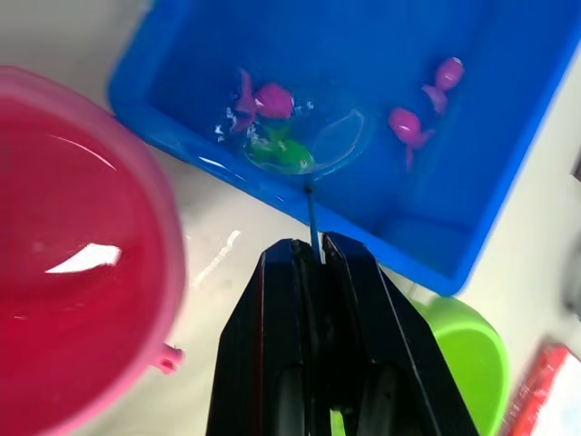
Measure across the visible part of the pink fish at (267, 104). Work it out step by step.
Real size ≈ 3.0 cm
Opposite edges: (238, 100), (292, 108)
Apparent size = √((292 - 238)² + (108 - 100)²) = 55 px
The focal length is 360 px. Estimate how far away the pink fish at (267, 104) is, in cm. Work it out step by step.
Depth = focal length · real size / apparent size = 360 · 3.0 / 55 = 19.6 cm
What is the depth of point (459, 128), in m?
0.235
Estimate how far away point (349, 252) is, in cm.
7.4
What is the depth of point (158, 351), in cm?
12.4
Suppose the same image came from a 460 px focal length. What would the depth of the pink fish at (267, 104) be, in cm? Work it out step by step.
Depth = focal length · real size / apparent size = 460 · 3.0 / 55 = 25.1 cm
